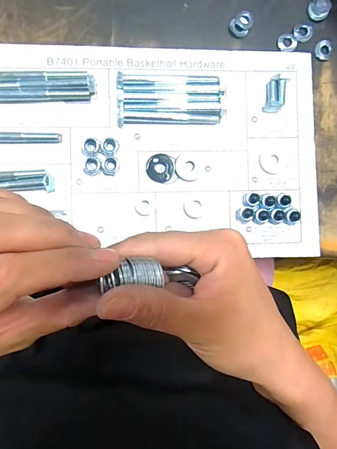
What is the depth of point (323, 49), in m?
0.38
